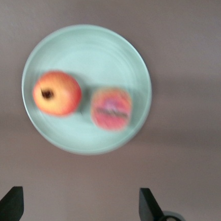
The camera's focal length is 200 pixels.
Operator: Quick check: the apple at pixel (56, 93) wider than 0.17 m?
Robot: Nope.
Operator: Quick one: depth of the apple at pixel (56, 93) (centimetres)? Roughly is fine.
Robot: It's roughly 30 cm from the lens.
